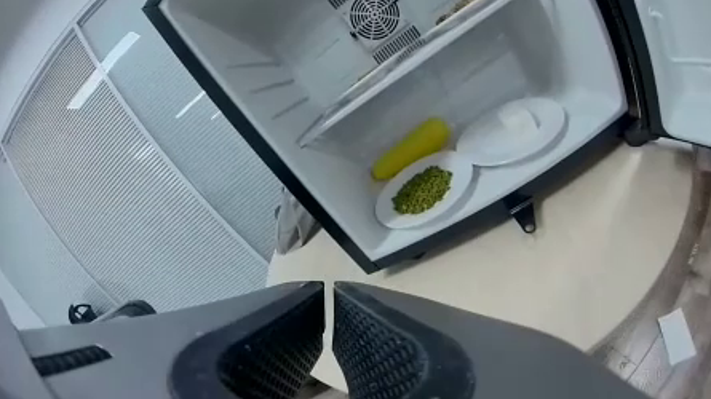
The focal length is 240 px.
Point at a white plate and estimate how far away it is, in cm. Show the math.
Pixel: (444, 160)
Edge pixels: (379, 217), (470, 163)
Apparent size = √((470 − 379)² + (217 − 163)²) = 106 px
True size ≈ 14.5 cm
Distance = focal length × true size ÷ apparent size = 240 × 14.5 ÷ 106 = 32.8 cm
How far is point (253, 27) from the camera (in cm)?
36.8
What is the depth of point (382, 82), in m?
0.255
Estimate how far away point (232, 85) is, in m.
0.248
